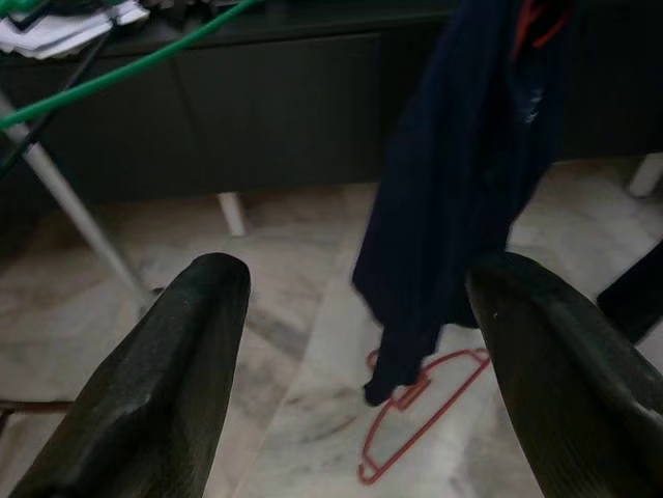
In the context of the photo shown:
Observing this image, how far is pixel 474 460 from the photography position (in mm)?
729

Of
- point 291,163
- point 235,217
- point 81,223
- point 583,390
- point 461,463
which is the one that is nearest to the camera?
point 583,390

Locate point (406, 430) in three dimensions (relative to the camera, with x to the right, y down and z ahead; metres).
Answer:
(0.130, 0.335, 0.773)

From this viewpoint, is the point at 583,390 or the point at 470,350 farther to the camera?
the point at 470,350

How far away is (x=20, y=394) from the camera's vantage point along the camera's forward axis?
865 mm

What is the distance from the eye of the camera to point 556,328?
0.221 ft

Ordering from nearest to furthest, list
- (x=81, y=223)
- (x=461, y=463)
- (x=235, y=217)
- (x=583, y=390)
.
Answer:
(x=583, y=390)
(x=81, y=223)
(x=461, y=463)
(x=235, y=217)

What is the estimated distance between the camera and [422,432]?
0.768 meters

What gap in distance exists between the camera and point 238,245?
113.2 centimetres

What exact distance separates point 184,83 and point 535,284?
0.824 meters

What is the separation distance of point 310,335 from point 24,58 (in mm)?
729

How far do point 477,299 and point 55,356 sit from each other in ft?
3.536

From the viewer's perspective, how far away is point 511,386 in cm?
8.1

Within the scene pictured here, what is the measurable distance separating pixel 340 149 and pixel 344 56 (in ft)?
0.598

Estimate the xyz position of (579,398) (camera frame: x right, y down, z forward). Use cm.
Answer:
(3.6, 2.2, 6.2)

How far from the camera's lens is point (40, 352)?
93.4 cm

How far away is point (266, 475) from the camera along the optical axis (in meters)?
0.743

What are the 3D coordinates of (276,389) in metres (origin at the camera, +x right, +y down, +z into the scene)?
(-0.122, 0.287, 0.850)

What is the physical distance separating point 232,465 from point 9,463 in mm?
422

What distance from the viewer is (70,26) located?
68.8 cm

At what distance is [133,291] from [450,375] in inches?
23.66

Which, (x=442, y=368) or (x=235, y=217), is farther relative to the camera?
(x=235, y=217)
